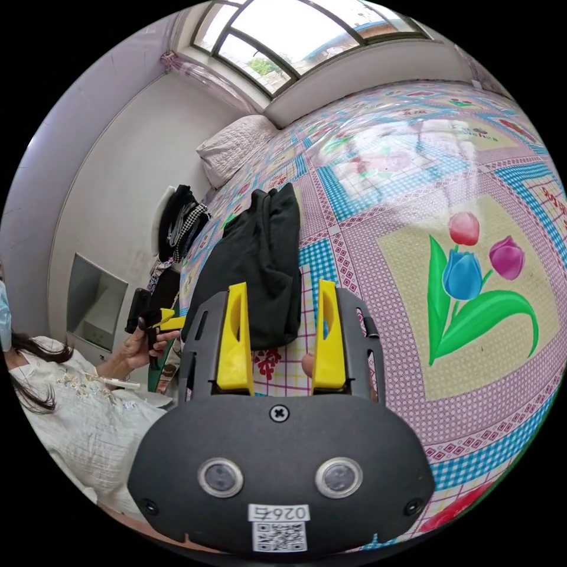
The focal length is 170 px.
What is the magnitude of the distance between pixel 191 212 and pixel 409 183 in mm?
1535

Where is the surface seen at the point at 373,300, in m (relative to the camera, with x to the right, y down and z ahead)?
(0.119, 0.017, 0.199)

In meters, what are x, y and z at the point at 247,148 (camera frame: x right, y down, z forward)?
(-0.494, -1.920, 1.789)

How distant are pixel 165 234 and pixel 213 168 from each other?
4.439 feet

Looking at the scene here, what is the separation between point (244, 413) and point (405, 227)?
29.0 cm

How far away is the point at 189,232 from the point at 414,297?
1.632m

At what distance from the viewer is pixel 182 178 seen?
2.092 meters

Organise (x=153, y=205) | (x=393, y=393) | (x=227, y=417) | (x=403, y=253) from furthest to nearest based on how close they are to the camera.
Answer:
(x=153, y=205) → (x=403, y=253) → (x=393, y=393) → (x=227, y=417)

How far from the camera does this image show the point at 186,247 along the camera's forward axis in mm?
1386

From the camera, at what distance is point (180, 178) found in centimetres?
208.1

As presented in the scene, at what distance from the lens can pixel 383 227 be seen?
0.230 meters

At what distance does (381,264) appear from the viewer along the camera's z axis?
209 millimetres

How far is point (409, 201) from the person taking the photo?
0.210 m

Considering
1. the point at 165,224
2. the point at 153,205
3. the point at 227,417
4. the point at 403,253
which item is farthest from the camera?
the point at 153,205

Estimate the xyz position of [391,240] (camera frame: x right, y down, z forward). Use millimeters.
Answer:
(163, -71, 211)

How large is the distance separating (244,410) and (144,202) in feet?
11.145

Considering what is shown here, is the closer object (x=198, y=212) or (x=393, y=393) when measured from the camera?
(x=393, y=393)

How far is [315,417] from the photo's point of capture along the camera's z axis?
0.068 m

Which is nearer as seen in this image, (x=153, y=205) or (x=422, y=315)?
(x=422, y=315)

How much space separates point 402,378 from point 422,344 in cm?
4.3

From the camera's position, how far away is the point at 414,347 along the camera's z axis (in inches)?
5.52

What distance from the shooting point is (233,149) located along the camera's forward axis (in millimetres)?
1740

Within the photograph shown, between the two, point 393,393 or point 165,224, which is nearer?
point 393,393
